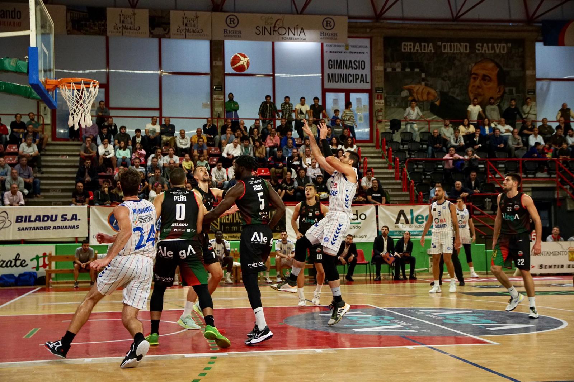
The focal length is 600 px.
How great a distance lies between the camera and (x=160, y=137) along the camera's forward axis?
24.2 m

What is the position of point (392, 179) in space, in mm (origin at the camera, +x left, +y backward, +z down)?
(-4514, -25609, -500)

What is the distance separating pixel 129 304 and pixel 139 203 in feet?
3.72

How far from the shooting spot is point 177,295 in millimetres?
14336

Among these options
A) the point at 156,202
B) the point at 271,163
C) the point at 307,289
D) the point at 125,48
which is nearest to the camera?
the point at 156,202

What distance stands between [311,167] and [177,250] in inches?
605

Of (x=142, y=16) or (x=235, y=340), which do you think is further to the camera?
(x=142, y=16)

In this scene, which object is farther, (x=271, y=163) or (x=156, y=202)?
(x=271, y=163)

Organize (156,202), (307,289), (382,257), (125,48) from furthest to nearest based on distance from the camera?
1. (125,48)
2. (382,257)
3. (307,289)
4. (156,202)

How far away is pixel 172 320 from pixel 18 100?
2076 centimetres

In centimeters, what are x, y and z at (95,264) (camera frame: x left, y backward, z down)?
(194, -605, 74)

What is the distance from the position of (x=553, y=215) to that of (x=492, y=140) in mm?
4124

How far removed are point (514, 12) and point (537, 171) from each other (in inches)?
373

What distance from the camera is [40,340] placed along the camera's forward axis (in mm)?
8086

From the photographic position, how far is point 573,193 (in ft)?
82.0

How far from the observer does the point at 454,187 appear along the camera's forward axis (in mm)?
22469

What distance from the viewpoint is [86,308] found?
6.68m

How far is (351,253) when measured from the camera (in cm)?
1888

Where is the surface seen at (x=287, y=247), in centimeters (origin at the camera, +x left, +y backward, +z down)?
(-1, -1830, 174)

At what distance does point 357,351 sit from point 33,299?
31.9ft

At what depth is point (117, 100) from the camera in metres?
27.9

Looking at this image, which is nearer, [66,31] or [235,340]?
[235,340]

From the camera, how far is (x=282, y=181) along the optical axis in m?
21.6
